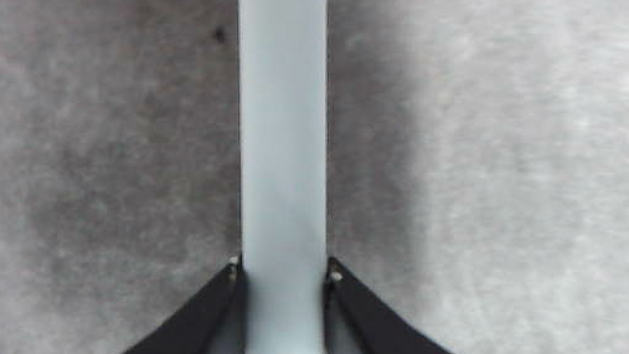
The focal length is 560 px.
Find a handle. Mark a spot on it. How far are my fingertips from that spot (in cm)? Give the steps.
Where the fingertips would meet: pixel (284, 277), depth ≈ 13.3 cm
Handle: pixel (282, 113), depth ≈ 11.3 cm
Forward = object depth - fingertip depth = 11.3 - 13.3 = -2.0 cm
Right of the fingertips ≈ 0.0 cm
Down from the fingertips ≈ -3.7 cm
Straight-line distance = sqrt(forward^2 + right^2 + down^2) = sqrt((-2.0)^2 + 0.0^2 + (-3.7)^2) = 4.2 cm
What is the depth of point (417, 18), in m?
0.151
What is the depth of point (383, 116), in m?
0.148
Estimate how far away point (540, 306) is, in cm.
15.3
